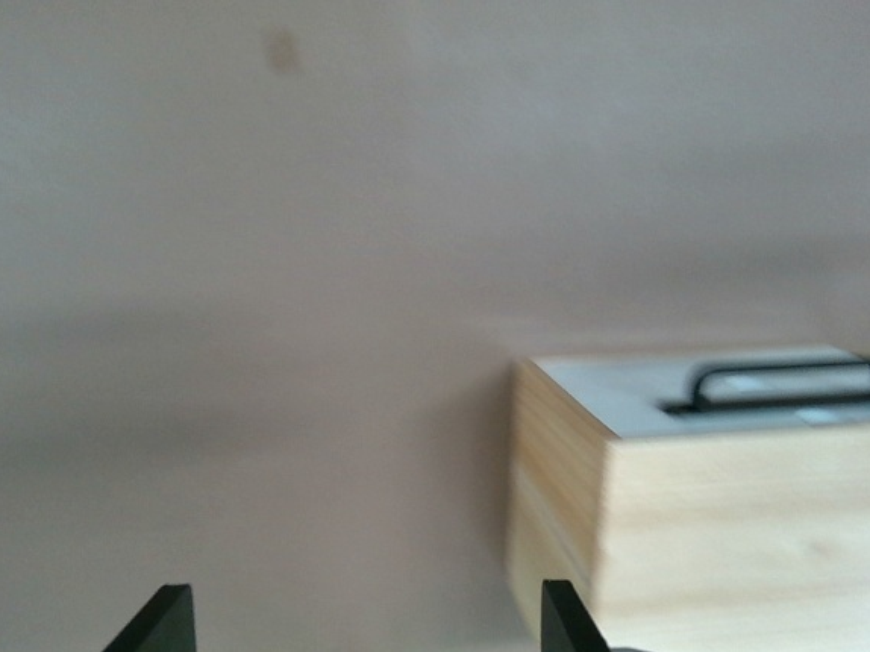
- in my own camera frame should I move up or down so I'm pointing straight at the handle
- Up.
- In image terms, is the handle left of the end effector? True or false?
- False.
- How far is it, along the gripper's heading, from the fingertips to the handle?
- Approximately 0.268 meters.
